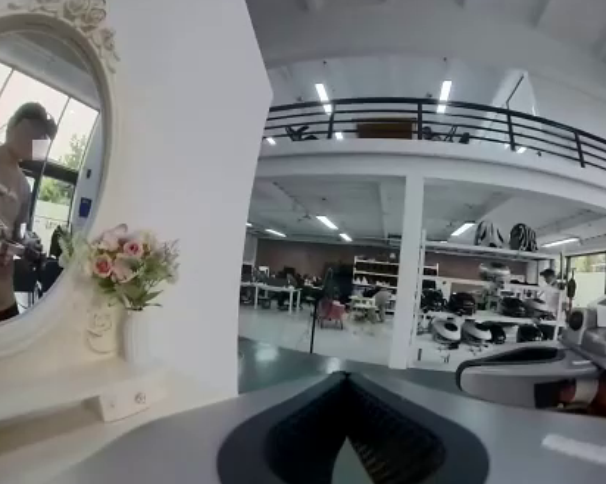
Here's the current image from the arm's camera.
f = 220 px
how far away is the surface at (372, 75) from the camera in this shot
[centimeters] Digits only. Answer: 385.8
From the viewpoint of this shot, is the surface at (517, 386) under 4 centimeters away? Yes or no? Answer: No
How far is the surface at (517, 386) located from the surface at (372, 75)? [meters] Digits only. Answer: 5.266
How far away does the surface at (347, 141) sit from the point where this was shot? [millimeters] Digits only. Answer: 2735
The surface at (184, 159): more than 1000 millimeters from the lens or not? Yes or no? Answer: No
